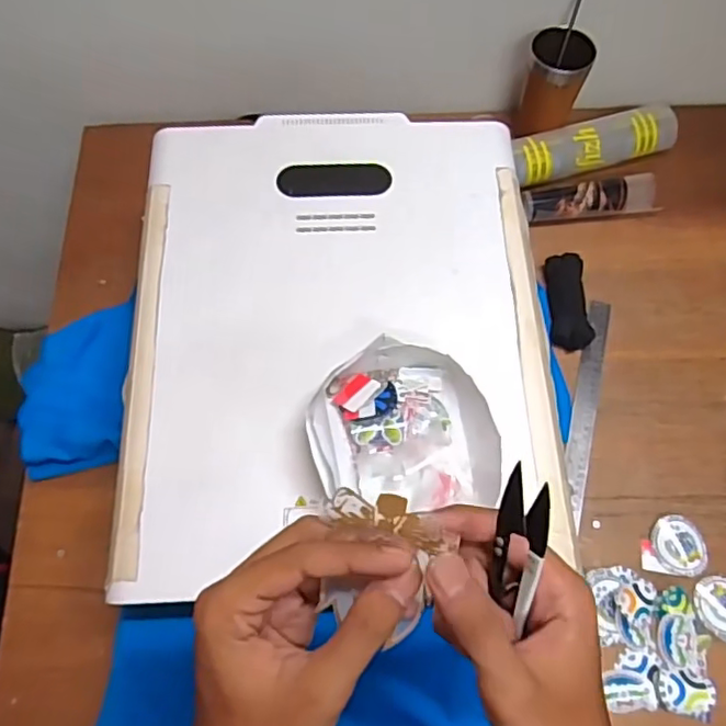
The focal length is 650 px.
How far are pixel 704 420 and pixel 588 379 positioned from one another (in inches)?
5.59

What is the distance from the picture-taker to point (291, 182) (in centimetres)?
69.9

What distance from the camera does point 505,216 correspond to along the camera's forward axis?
68.6 cm

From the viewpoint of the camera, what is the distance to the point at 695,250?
88.0 cm

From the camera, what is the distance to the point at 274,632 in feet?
1.028

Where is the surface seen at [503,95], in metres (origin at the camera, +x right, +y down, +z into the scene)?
(0.209, -0.396, 0.959)

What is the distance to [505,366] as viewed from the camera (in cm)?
61.8

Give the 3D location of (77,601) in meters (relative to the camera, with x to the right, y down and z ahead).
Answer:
(-0.311, 0.260, 0.703)

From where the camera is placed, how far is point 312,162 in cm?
71.0

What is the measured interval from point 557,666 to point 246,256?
493 mm

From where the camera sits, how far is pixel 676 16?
0.977m

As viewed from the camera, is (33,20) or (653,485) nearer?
(653,485)

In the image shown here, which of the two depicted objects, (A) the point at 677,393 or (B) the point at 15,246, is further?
(B) the point at 15,246

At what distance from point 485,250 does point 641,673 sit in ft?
1.514

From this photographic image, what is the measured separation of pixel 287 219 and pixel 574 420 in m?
0.407

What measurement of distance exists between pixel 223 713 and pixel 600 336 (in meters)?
0.681

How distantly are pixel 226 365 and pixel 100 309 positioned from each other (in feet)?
1.020

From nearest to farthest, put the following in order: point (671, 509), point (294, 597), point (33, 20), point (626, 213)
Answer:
point (294, 597) → point (671, 509) → point (626, 213) → point (33, 20)

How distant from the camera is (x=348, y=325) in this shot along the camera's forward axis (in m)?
0.639

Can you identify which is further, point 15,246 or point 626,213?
point 15,246

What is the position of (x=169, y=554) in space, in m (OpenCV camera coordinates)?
(-0.166, 0.164, 0.552)

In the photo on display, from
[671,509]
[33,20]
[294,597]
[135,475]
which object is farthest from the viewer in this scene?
[33,20]

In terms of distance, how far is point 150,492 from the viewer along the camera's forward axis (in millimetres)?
568
